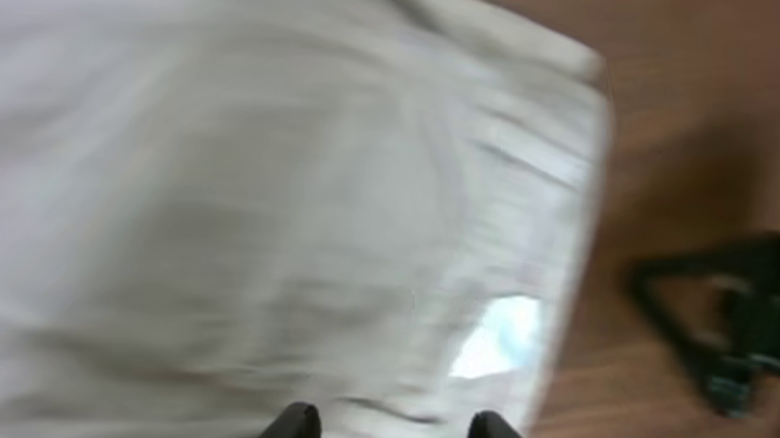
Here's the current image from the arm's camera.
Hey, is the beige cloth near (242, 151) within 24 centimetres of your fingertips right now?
yes
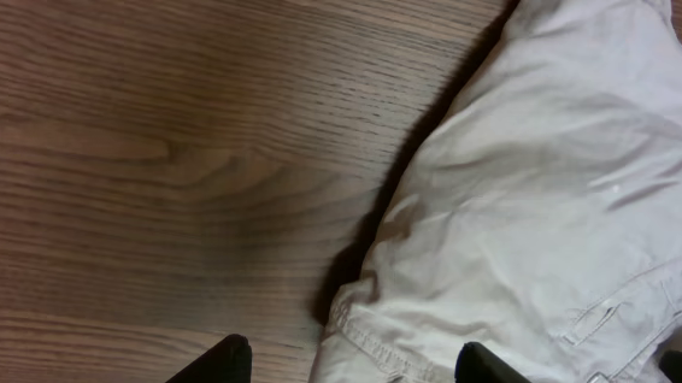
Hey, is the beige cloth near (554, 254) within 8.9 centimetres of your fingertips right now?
no
